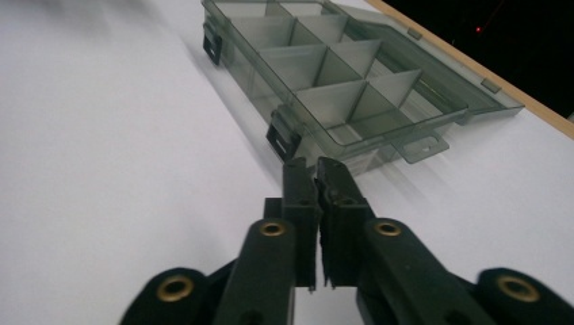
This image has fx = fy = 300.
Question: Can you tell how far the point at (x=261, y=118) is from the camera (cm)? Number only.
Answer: 22.0

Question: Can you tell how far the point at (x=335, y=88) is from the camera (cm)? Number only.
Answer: 19.3

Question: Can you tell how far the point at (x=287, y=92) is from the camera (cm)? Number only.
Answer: 17.7

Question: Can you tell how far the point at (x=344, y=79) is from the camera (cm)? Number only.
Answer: 22.4

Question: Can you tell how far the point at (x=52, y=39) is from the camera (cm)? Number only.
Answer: 22.8

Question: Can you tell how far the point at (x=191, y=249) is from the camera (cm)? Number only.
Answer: 14.5

